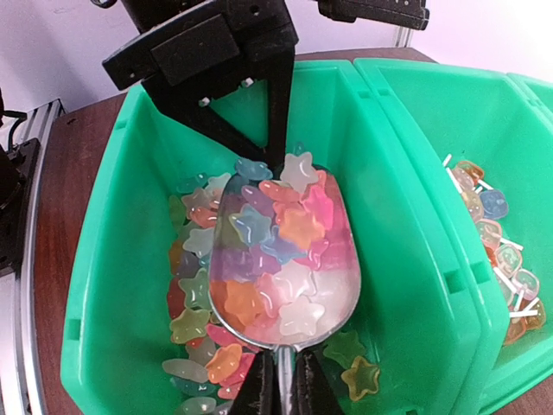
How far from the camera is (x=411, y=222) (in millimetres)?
86

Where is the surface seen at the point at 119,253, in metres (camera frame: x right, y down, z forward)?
(-0.059, 0.017, 0.095)

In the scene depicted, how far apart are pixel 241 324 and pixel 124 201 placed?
0.212 ft

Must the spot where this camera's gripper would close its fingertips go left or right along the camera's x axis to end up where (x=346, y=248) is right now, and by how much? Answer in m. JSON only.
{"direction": "right", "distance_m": 0.024}

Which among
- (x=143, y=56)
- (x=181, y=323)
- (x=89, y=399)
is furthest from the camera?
(x=181, y=323)

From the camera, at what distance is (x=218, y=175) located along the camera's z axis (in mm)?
178

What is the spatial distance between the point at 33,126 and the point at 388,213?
18.71 inches

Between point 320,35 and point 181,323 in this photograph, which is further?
point 320,35

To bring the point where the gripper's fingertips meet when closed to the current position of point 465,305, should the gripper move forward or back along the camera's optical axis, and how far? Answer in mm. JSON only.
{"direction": "back", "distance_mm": 27}

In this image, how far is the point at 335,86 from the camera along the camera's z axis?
0.145 m

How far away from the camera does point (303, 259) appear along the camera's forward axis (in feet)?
0.363

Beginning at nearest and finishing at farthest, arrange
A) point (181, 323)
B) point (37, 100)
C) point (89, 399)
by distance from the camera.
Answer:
1. point (89, 399)
2. point (181, 323)
3. point (37, 100)

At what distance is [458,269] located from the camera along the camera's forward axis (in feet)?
0.233

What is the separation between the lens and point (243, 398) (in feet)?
0.207

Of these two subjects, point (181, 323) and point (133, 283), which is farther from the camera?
point (181, 323)

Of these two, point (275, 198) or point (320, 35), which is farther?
point (320, 35)

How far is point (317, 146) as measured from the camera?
0.561ft

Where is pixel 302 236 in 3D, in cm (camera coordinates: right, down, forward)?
(0.9, 1.2, 11.7)

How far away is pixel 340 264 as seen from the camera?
108 millimetres

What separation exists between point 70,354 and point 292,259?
0.084 m

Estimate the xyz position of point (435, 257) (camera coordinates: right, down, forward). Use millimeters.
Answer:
(44, 15, 75)

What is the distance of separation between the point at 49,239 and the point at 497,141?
373 mm

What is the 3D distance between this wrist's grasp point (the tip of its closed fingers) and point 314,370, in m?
0.020

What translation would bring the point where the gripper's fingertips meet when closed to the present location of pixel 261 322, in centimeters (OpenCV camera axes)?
(-0.8, -1.6, 0.1)

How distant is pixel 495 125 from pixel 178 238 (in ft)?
0.728

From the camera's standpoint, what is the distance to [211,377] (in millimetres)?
110
